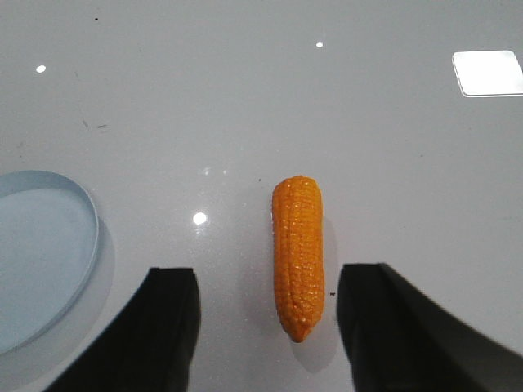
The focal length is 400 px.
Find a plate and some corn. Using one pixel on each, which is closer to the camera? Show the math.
Plate: pixel (47, 214), depth ≈ 40.0 cm
Corn: pixel (297, 196), depth ≈ 33.3 cm
Comparison: 33.3 < 40.0
Closer: corn
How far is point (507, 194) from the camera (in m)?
0.367
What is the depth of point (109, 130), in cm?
46.0
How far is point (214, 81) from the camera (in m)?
0.490
